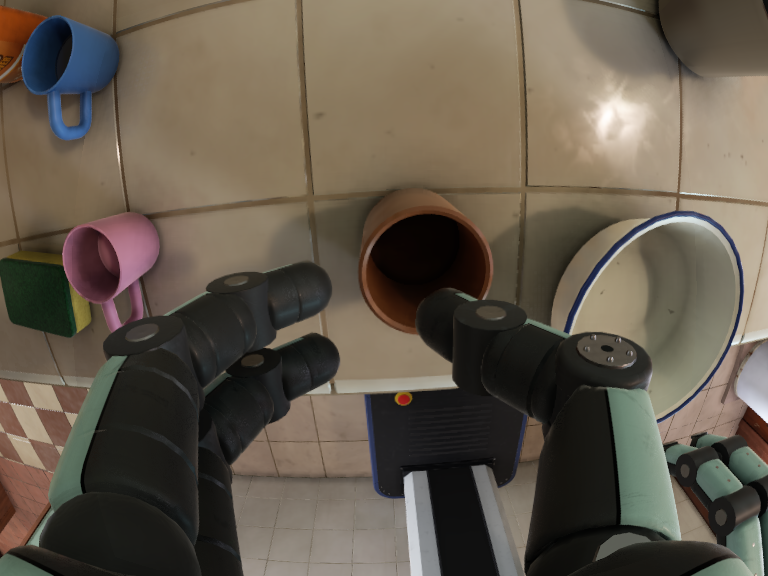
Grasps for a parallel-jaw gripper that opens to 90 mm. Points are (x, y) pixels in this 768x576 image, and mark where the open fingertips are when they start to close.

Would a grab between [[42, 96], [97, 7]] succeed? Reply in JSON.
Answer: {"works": true}

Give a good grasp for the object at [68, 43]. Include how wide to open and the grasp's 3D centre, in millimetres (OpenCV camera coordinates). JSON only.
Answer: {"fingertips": [[40, 105], [121, 46]], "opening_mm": 88, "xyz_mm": [-219, -151, 196]}

